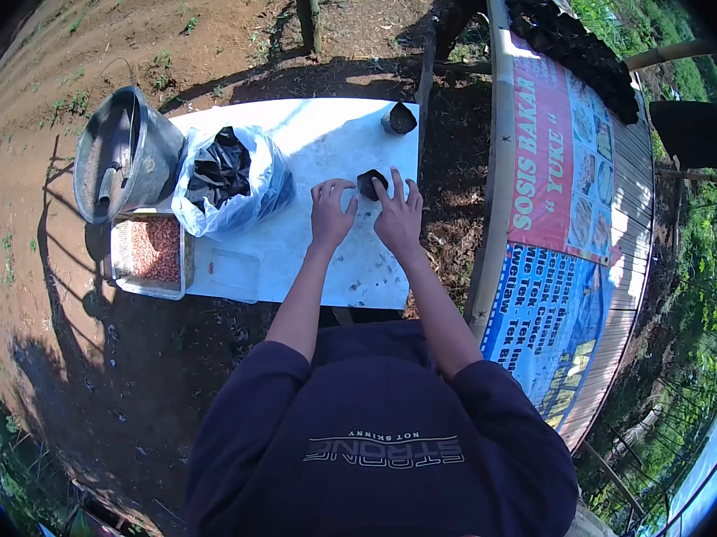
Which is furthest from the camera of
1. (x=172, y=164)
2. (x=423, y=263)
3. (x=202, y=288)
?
(x=202, y=288)

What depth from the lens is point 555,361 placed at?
64.4 centimetres

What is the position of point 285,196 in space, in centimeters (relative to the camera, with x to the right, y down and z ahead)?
(-15.0, -14.8, 53.8)

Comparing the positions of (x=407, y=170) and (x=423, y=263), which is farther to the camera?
(x=407, y=170)

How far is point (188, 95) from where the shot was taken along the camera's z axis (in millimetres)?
1021

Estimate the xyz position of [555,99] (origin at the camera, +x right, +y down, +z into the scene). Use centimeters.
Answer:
(53.6, -46.5, 49.7)

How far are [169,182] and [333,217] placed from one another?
42.7 centimetres

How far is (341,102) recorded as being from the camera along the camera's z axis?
54.6 centimetres

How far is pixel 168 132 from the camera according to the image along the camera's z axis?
1.488ft

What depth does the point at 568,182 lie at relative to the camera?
0.546 metres

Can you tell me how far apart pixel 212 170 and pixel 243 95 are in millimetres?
1014

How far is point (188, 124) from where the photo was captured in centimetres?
60.8

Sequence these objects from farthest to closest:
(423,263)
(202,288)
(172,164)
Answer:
(202,288)
(172,164)
(423,263)

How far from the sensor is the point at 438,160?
120.5 centimetres

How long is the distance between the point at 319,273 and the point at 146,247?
537 mm

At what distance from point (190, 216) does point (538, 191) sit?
2.477 feet

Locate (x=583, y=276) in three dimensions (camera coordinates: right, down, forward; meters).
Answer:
(0.645, 0.017, 0.597)

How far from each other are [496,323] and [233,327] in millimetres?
1267

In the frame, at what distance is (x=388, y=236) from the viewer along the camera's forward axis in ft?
1.582

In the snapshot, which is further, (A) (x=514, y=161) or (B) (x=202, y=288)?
(B) (x=202, y=288)

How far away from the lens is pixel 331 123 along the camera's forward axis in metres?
0.557

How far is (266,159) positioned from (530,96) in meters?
0.646
